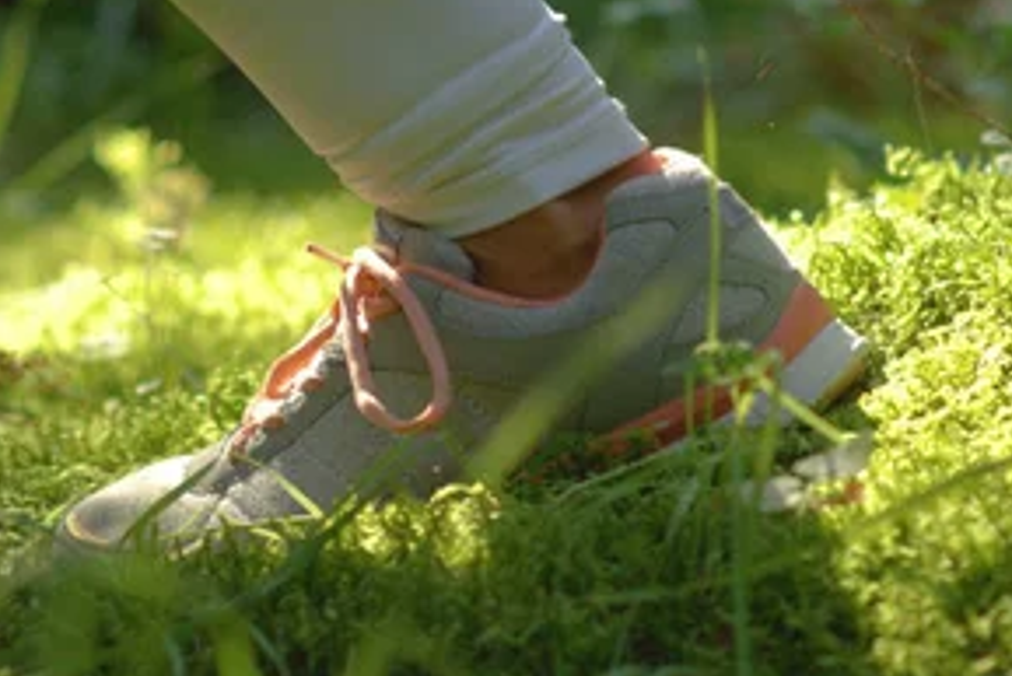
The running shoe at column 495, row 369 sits 91.1 centimetres from the camera.
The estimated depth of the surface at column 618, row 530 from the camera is 85.7 centimetres.
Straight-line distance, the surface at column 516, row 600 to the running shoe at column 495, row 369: 9.7 centimetres.
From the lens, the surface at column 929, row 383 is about 92.2 centimetres away.
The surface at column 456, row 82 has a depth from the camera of 88.0 centimetres.
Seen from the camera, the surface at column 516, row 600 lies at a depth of 83.5 centimetres.
